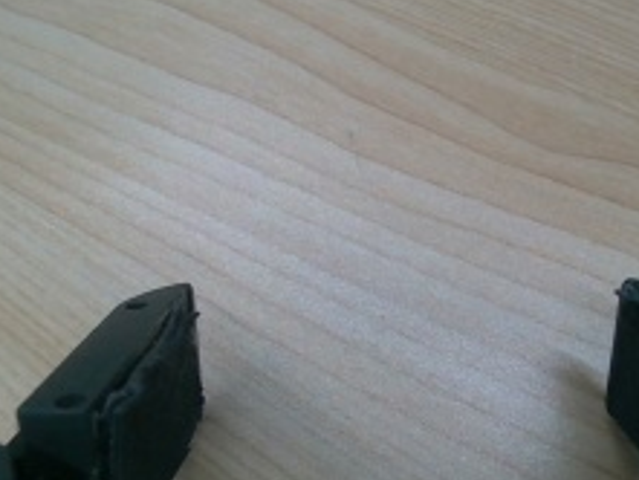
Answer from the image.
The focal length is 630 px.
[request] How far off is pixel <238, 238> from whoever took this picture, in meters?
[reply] 0.125 m
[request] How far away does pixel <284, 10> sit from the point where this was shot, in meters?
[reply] 0.162 m
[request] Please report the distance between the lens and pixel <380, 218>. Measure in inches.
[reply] 5.0 in
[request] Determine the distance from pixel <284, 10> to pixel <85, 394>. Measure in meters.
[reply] 0.124 m
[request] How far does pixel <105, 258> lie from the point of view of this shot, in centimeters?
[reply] 12.5 cm
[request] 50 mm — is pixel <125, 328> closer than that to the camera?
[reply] no
